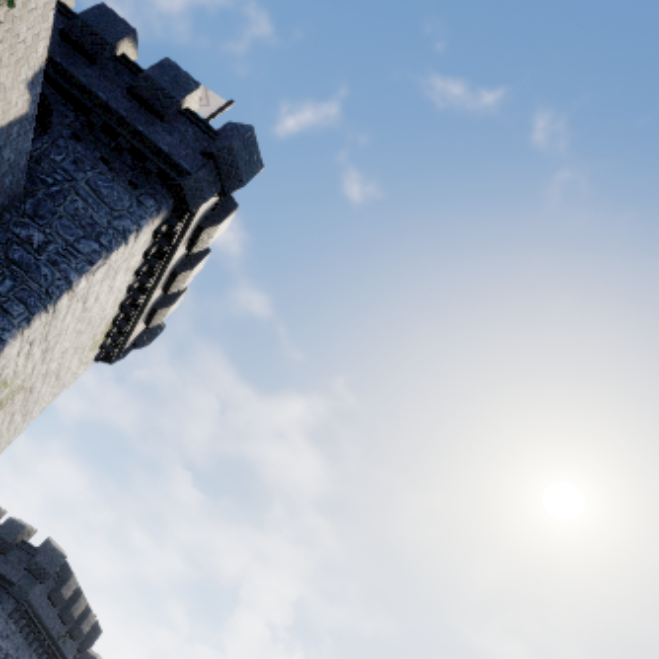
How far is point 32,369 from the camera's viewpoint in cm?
1601

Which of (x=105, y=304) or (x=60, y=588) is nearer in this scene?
(x=105, y=304)

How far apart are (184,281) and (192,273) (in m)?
0.44

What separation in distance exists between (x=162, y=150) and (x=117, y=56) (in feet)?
11.6

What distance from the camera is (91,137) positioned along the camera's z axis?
16.5 m

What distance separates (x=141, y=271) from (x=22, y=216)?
15.6 ft

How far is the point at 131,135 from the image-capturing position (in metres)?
16.7

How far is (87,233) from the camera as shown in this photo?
14.9m

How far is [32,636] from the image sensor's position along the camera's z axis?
110 feet

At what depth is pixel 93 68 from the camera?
17.1 meters

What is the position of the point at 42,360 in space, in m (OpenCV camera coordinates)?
(-7.96, 0.84, 16.21)

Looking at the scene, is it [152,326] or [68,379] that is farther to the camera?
[152,326]

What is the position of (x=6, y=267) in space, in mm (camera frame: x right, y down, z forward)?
(-7410, -1430, 13354)

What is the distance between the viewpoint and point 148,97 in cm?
1720

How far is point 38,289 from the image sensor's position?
13.5 m

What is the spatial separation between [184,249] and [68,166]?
5.45 m

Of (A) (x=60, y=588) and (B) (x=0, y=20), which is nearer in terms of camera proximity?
(B) (x=0, y=20)

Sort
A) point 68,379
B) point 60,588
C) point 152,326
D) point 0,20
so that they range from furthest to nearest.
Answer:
point 60,588, point 152,326, point 68,379, point 0,20

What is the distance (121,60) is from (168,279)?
7.16m

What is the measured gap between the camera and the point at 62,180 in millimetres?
15281

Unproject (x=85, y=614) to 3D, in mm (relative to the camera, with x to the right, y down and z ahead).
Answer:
(-15420, 17954, 37020)

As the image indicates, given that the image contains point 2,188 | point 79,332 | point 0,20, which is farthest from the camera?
point 79,332

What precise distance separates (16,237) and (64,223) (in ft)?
4.13
